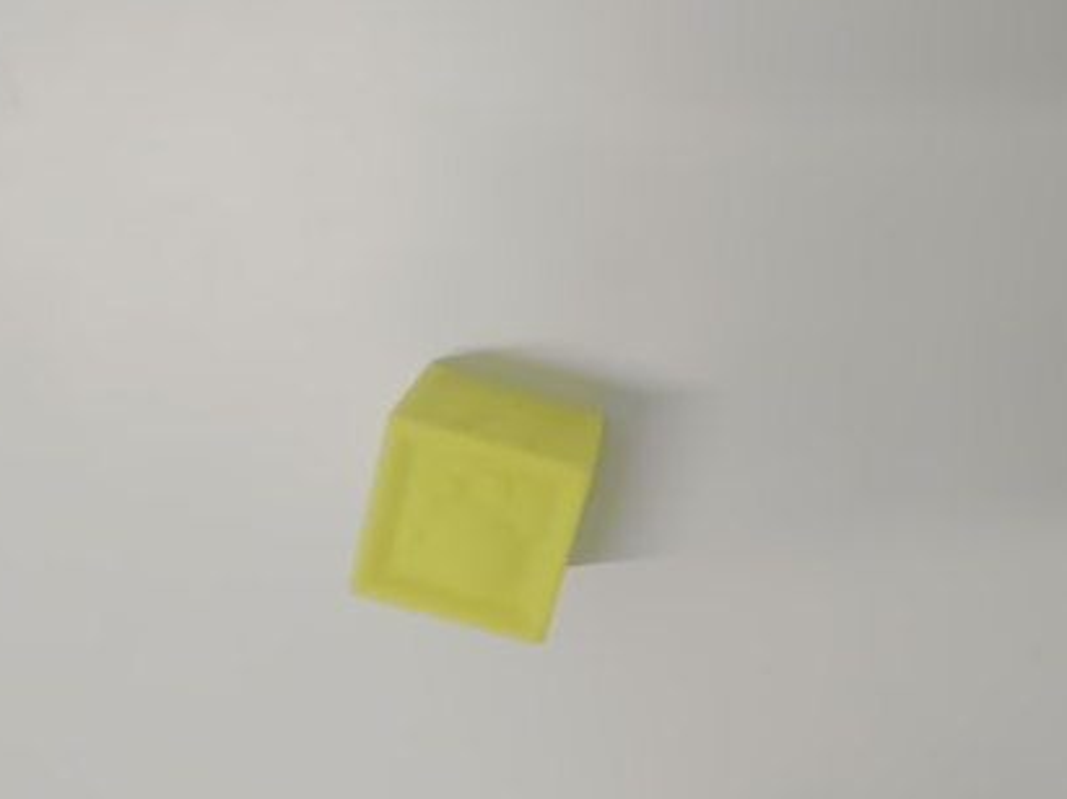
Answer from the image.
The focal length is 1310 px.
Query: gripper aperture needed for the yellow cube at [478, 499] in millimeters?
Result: Roughly 53 mm.
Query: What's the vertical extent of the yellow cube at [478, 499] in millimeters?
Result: It's 58 mm tall.
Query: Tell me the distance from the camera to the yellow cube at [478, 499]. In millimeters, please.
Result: 344 mm or so.
